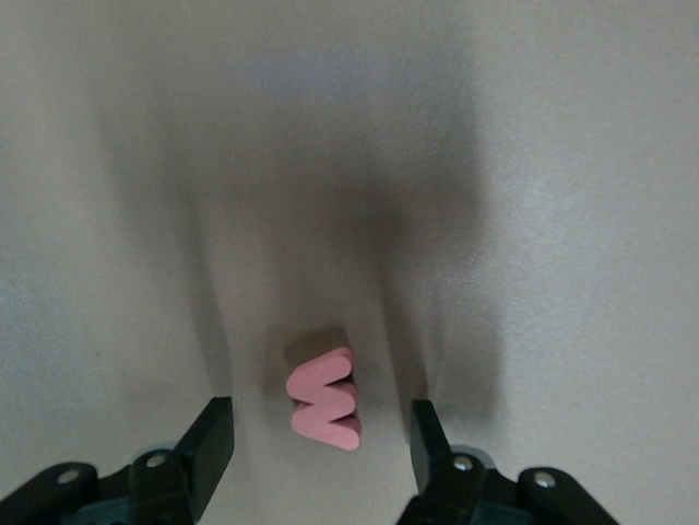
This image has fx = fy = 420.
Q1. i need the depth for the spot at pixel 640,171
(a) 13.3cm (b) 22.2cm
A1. (a)

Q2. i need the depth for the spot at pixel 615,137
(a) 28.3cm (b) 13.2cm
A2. (b)

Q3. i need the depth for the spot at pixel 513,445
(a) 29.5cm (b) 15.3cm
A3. (b)

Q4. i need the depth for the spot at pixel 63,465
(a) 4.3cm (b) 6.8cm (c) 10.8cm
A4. (c)

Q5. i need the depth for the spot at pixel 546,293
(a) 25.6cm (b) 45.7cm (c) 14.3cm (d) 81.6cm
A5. (c)

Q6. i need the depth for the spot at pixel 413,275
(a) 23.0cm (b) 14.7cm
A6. (b)

